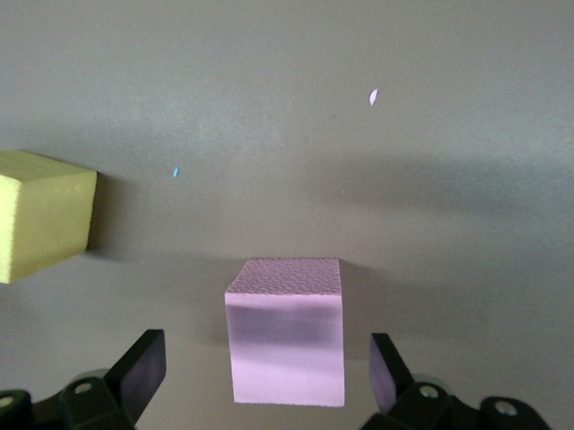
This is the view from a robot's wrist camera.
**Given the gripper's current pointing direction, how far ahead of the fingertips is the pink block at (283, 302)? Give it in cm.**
Around 1.4 cm forward.

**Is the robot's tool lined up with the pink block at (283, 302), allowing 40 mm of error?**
Yes.

